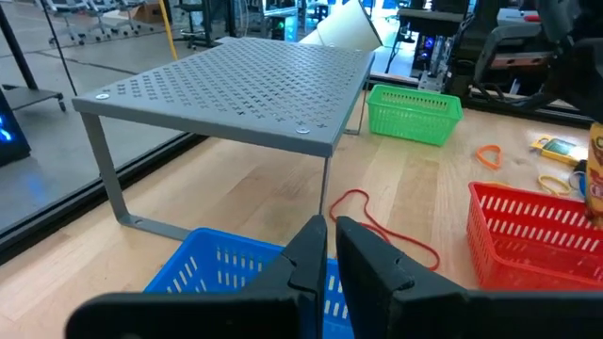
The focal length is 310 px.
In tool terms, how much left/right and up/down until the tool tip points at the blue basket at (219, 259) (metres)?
Left 0.077 metres, down 0.090 metres

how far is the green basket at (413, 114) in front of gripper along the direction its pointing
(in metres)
0.393 metres

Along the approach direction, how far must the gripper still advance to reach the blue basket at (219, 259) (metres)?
0.104 metres

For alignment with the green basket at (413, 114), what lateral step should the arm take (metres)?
Right 0.162 metres

